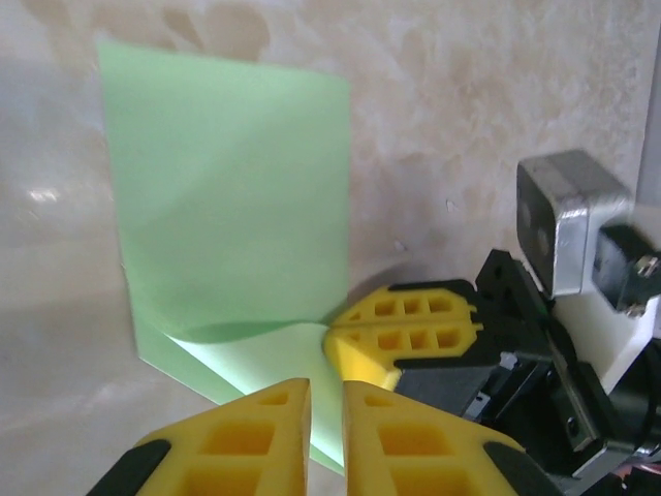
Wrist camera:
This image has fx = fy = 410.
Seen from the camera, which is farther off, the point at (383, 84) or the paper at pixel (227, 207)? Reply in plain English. The point at (383, 84) is further.
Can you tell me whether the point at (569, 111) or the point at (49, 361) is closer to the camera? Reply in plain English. The point at (49, 361) is nearer.
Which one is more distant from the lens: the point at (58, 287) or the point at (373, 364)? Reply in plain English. I'd go with the point at (373, 364).
